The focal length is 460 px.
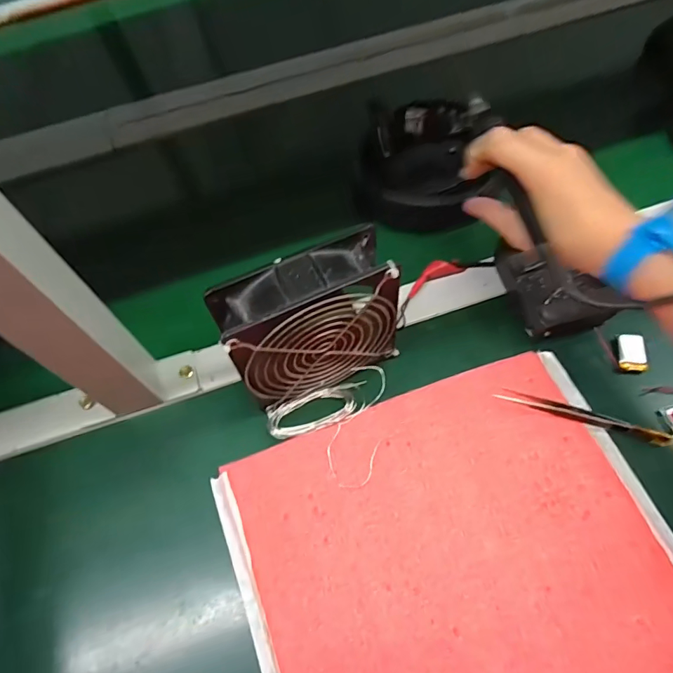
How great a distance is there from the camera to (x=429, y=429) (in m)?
0.342

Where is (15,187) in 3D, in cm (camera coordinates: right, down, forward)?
(-32.5, -14.9, 47.5)

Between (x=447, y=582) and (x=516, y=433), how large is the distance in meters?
0.116

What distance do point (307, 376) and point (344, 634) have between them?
6.70 inches

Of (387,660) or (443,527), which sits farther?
(443,527)

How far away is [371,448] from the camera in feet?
1.110

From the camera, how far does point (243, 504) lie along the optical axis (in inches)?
12.80

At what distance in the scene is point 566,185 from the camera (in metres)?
0.314

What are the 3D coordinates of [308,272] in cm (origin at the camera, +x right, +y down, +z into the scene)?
(-1.7, -3.8, 28.6)

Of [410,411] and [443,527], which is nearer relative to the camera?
[443,527]

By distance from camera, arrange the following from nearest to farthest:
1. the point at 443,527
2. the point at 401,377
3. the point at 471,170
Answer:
1. the point at 443,527
2. the point at 471,170
3. the point at 401,377

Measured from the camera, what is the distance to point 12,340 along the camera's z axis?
0.263 meters

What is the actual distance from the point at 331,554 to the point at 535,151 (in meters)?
0.304

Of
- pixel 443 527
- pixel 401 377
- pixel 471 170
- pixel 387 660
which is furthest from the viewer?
pixel 401 377

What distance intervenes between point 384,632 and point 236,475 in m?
0.143

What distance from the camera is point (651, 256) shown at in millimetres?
289

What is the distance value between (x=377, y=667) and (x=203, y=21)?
96.9 cm

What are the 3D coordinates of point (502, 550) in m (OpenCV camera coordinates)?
(0.110, 0.142, 0.300)

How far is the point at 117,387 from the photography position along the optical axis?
1.108 feet

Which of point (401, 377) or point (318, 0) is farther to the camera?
point (318, 0)

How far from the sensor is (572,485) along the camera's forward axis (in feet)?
1.037

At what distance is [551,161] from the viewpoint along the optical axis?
315mm
